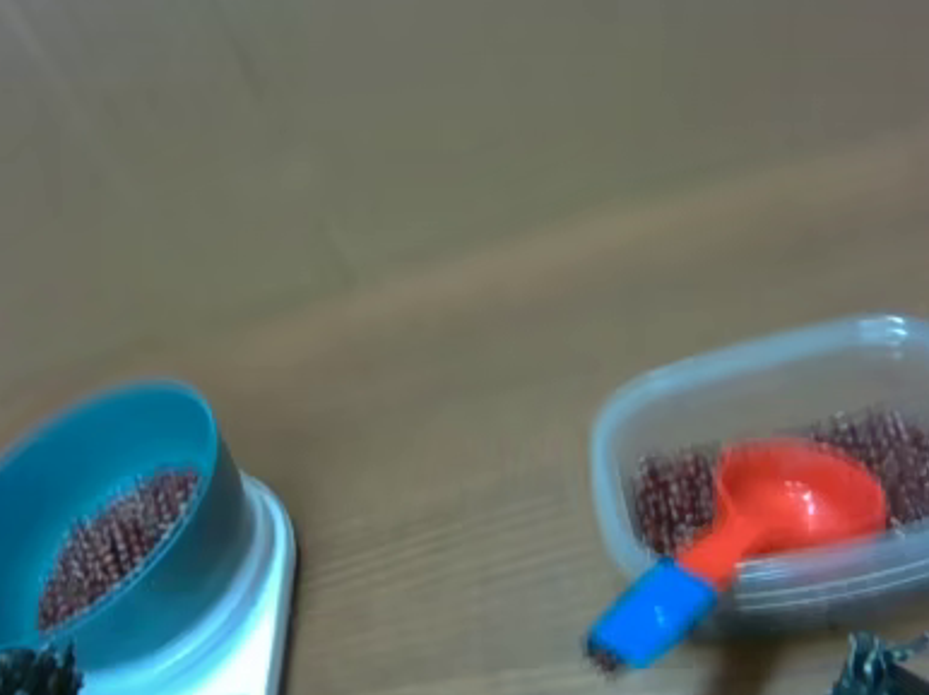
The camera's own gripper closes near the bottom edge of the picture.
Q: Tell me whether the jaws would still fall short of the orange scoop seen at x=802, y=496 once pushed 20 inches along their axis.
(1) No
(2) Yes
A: (1) No
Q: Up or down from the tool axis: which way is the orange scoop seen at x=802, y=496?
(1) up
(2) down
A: (2) down
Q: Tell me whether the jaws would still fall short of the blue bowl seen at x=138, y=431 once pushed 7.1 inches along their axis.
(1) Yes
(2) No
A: (1) Yes
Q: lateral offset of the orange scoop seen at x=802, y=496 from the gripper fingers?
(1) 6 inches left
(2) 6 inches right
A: (2) 6 inches right
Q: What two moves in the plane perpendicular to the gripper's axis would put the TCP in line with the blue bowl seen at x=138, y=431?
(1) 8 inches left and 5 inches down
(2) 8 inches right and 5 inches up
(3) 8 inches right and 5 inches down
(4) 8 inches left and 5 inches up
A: (1) 8 inches left and 5 inches down
